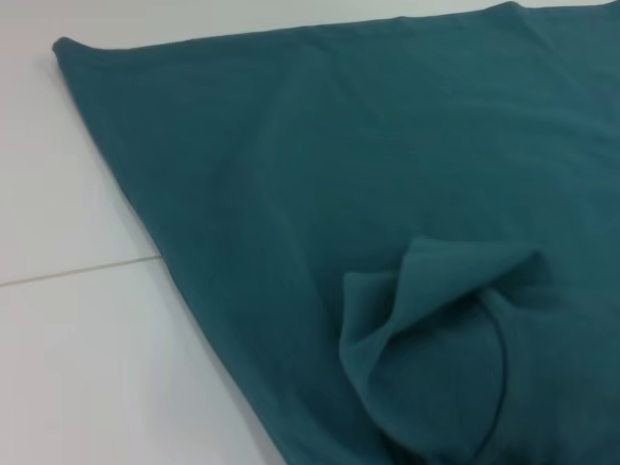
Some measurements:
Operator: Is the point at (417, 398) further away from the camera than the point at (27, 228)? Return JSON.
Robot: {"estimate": false}
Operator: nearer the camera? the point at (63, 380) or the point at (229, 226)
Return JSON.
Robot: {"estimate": "point at (63, 380)"}
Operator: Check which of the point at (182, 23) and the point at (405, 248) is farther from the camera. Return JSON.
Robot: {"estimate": "point at (182, 23)"}
